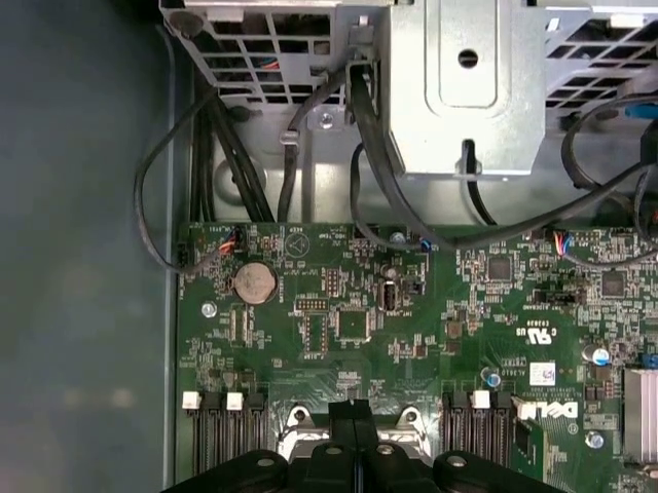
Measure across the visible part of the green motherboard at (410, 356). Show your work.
Physical size: about 23.4 cm
Endpoints: (177, 350), (639, 363)
Size in pixels = sqrt((639 - 177)^2 + (363 - 350)^2) = 462 px
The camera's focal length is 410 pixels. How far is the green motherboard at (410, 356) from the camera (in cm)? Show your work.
Distance = focal length * physical size / size in pixels = 410 * 23.4 / 462 = 20.8 cm
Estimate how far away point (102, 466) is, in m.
0.143
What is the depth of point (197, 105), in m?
0.190
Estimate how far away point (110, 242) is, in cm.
14.7
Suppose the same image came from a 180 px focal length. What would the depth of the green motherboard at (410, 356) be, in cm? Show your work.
Distance = focal length * physical size / size in pixels = 180 * 23.4 / 462 = 9.1 cm
